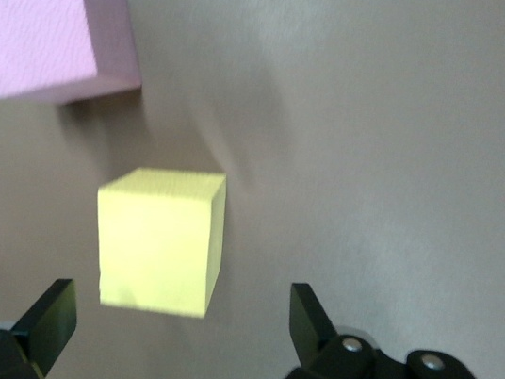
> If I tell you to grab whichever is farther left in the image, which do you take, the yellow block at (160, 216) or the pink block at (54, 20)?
The pink block
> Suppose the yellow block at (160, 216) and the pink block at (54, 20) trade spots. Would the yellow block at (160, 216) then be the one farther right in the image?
No
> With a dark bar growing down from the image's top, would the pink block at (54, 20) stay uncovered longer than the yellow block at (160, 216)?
No
